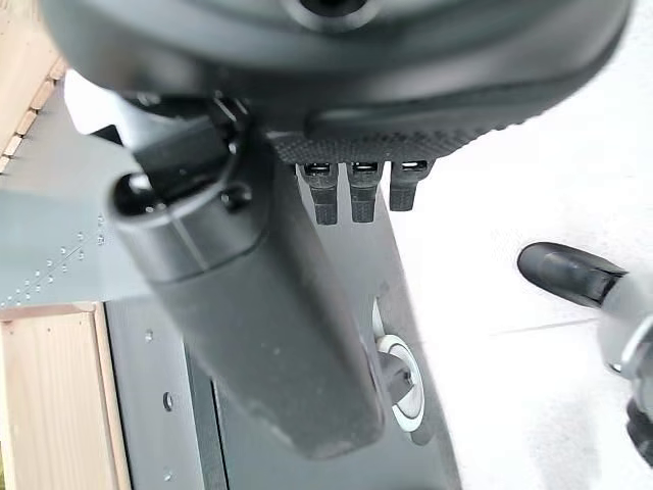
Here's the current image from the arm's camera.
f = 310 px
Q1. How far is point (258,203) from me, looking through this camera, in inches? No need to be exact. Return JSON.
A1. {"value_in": 2}

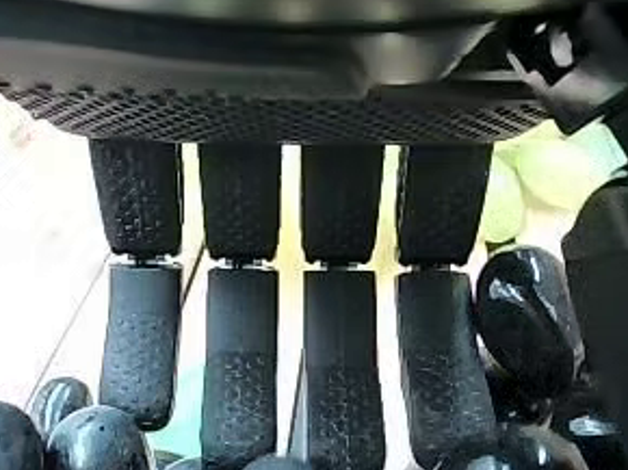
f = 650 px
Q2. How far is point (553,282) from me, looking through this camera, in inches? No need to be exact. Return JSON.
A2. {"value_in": 5}

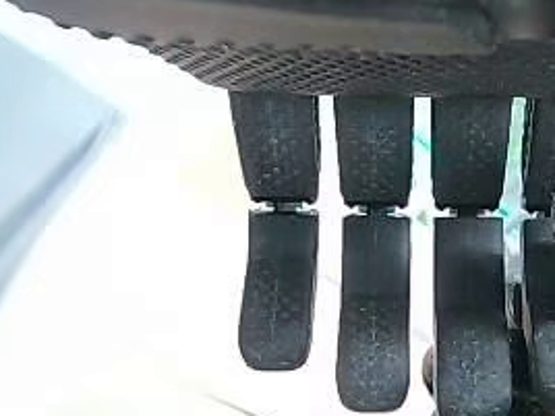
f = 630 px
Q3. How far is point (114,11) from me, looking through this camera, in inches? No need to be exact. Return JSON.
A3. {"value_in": 3}

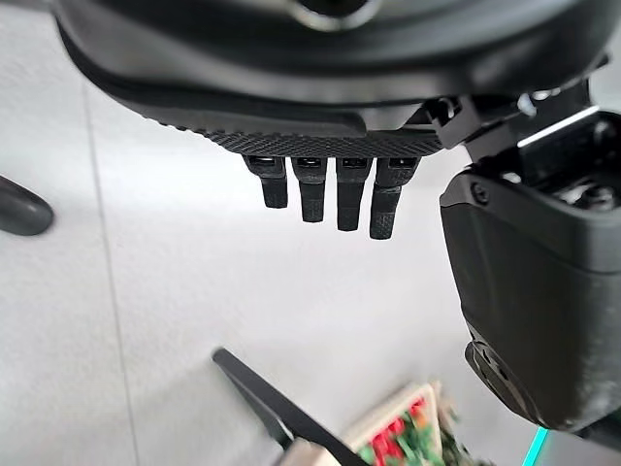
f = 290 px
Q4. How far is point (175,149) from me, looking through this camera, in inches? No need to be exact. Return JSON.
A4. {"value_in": 22}

